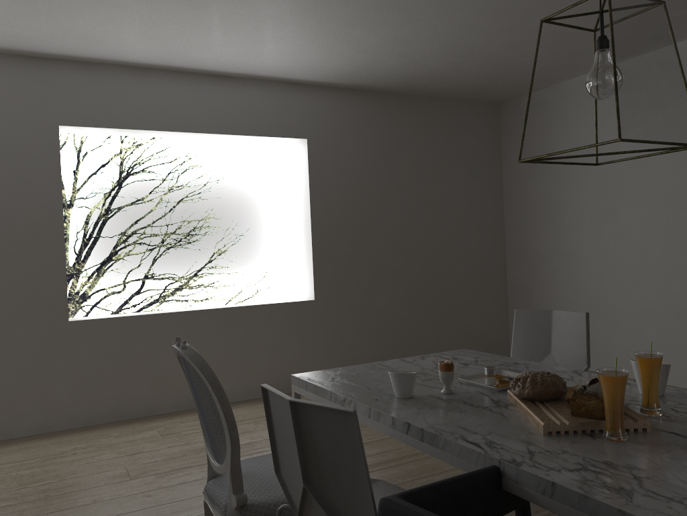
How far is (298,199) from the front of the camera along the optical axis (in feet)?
16.6

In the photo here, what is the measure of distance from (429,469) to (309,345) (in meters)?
1.96

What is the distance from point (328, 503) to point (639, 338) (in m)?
3.84

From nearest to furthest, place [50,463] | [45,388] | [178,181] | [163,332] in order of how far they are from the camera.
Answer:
[50,463], [45,388], [163,332], [178,181]

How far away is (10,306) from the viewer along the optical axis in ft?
12.1

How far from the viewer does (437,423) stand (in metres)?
1.60

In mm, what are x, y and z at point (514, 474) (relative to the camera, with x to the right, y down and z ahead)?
(365, 462, 1270)

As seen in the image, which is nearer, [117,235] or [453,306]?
[117,235]

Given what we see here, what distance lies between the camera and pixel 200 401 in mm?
1693

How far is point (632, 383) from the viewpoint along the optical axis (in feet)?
6.35

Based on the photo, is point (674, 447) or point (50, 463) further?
point (50, 463)

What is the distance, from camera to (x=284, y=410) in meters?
1.37

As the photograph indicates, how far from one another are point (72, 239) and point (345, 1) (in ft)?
8.30

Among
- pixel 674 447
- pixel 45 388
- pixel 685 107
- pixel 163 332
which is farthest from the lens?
pixel 163 332

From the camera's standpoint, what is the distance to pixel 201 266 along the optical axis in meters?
4.66

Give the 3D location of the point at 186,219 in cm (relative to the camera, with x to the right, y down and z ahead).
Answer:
(-122, -30, 461)

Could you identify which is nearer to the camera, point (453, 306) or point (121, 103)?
point (121, 103)

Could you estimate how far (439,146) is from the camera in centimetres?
526

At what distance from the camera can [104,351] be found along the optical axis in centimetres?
394

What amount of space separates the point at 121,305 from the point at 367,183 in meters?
2.13

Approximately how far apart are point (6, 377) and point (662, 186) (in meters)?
4.54

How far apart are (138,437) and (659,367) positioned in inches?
117

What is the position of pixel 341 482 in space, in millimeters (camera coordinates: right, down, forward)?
(-5, 472, 1256)
